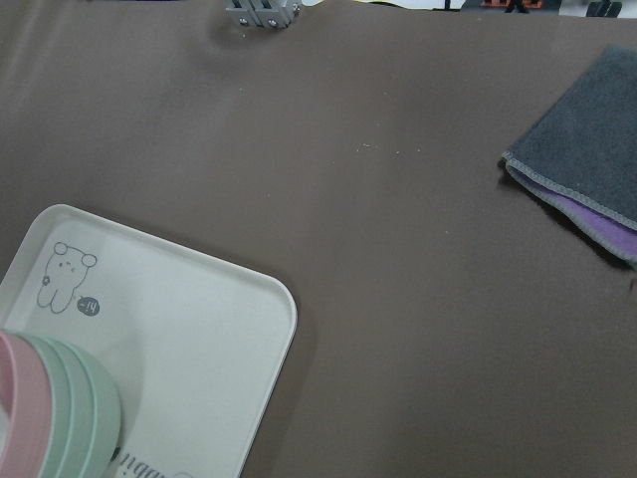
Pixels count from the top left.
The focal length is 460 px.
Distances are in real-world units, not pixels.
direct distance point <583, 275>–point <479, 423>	11.8 cm
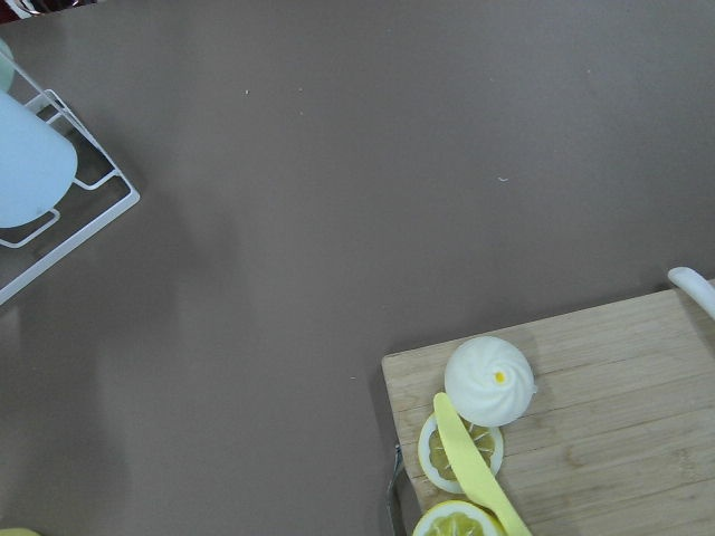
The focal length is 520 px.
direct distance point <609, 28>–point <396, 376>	36.7 cm
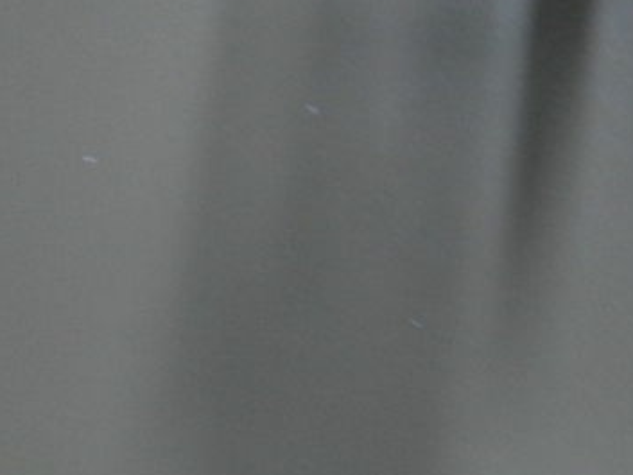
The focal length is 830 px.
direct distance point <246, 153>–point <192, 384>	9.5 cm
